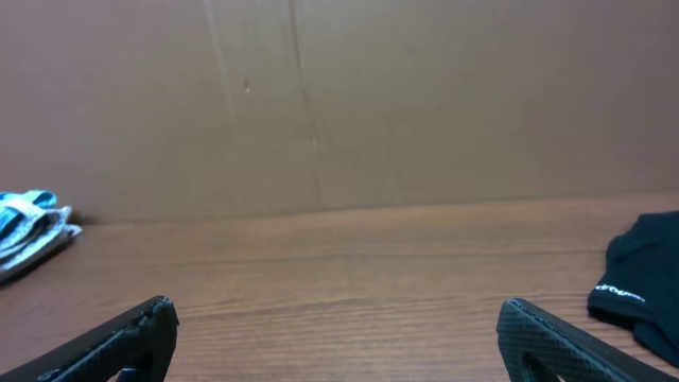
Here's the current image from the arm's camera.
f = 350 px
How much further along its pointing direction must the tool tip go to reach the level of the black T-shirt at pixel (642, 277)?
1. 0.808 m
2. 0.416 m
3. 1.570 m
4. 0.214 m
4
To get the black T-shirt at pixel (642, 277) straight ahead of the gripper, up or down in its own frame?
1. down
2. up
1
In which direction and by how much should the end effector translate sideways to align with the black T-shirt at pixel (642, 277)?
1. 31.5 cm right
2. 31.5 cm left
1
